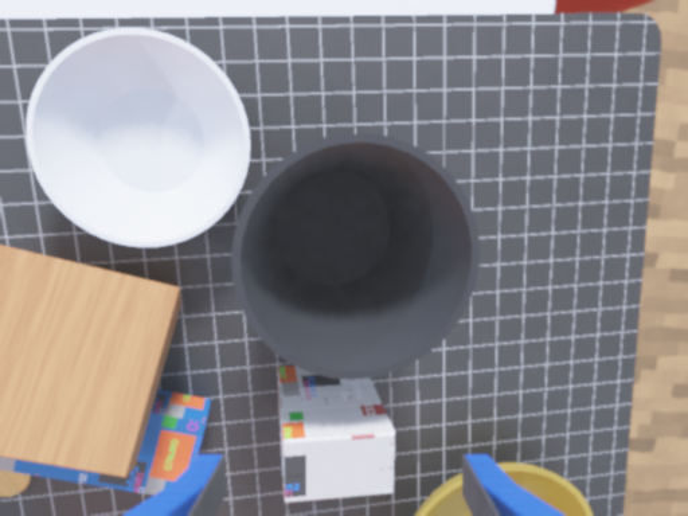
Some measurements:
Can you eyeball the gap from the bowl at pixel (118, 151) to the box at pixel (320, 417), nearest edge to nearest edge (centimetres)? 7.9 cm.
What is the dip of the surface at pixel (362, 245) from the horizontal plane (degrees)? 0 deg.
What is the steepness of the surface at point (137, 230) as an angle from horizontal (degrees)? 55 deg.
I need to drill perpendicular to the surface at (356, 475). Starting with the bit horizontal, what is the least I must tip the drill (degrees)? 90 deg.
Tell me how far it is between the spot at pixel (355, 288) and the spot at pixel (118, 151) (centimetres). 12.2 cm.
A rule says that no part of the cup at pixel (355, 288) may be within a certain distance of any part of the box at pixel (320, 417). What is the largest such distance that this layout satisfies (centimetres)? 2.7 cm.
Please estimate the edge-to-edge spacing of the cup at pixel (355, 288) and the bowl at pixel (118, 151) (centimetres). 1.2 cm.
